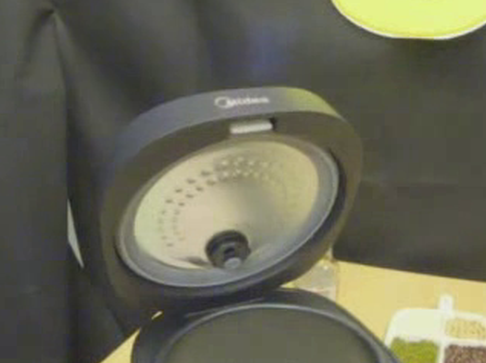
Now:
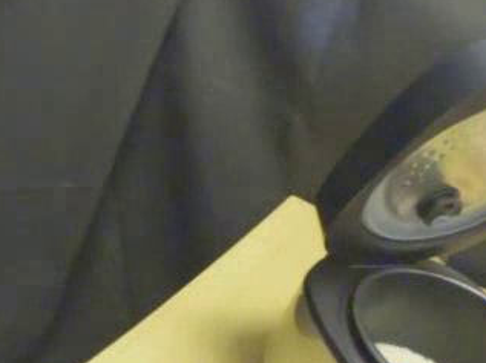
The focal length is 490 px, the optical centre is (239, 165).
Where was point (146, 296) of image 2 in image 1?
hidden
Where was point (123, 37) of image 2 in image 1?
[30, 153]
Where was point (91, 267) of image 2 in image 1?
[99, 344]
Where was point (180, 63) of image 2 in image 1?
[93, 155]
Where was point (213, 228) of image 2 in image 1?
hidden
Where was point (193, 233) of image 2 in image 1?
hidden
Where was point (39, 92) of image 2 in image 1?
out of view
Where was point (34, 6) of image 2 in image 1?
out of view
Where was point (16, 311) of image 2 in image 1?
out of view
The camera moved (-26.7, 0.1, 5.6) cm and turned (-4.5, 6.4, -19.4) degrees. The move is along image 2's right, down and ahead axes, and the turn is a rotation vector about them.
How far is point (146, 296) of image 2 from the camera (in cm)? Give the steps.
In image 1: hidden, so can't triangulate
Estimated depth ~ 112.4 cm
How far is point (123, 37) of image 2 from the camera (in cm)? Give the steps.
In image 1: (30, 153)
Lens distortion: too large to triangulate
Estimated depth ~ 78.9 cm
